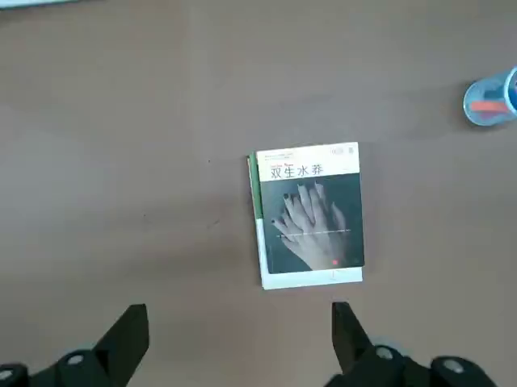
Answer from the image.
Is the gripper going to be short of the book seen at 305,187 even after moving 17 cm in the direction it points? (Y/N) Y
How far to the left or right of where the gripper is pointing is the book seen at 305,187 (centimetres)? right by 8.4 cm
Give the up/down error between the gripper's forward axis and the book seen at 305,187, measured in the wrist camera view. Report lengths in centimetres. up by 2.5 cm
